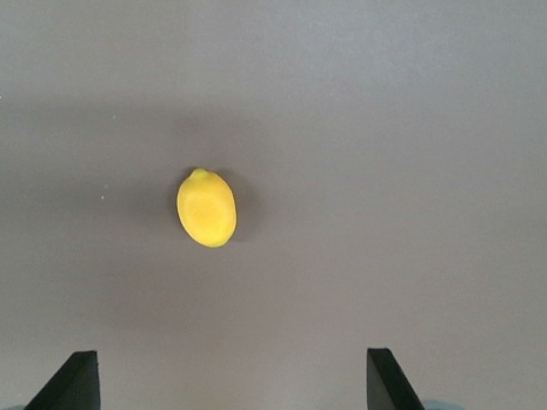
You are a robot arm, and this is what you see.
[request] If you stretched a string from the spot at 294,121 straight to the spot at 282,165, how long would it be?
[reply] about 52 mm
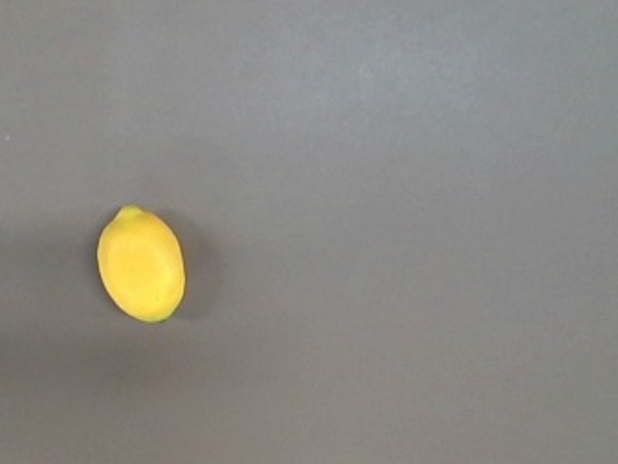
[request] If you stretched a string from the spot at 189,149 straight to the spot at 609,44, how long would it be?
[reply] about 333 mm
